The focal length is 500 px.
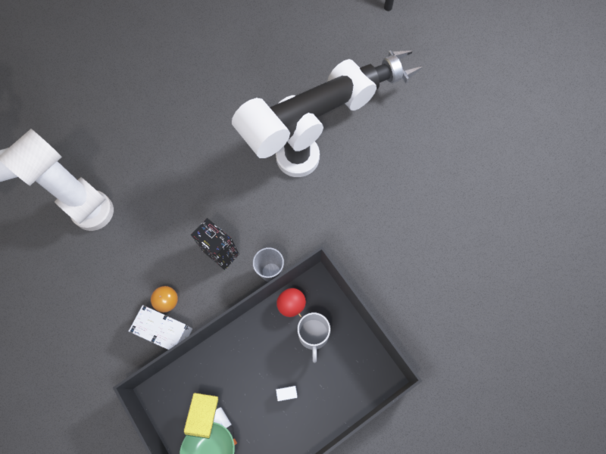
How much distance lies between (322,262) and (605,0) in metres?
1.315

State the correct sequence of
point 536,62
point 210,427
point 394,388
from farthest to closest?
point 536,62, point 394,388, point 210,427

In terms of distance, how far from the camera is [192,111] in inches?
60.38

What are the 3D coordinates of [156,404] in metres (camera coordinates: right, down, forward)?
(-0.370, 0.448, 1.253)

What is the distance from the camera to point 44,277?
4.486 feet

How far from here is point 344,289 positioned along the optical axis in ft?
4.284

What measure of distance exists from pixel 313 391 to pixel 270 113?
700 mm

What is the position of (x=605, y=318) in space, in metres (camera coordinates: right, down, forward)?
(0.800, 0.241, 1.313)

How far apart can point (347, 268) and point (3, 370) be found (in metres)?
0.938

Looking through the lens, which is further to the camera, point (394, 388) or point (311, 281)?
point (311, 281)

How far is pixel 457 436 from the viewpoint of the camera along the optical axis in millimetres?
1224

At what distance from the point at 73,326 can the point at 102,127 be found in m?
0.603

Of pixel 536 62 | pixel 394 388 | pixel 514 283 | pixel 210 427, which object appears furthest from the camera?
pixel 536 62

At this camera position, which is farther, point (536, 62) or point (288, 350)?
point (536, 62)

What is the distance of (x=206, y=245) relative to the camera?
4.051 ft

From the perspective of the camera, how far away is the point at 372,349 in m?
1.291

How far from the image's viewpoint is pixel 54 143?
1503mm

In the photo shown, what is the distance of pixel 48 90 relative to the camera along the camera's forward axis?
1.565 meters

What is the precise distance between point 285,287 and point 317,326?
0.134m

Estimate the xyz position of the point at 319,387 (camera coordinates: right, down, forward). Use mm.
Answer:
(41, 407, 1262)

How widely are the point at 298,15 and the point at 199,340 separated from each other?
1092 millimetres

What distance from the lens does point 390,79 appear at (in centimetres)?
144.7
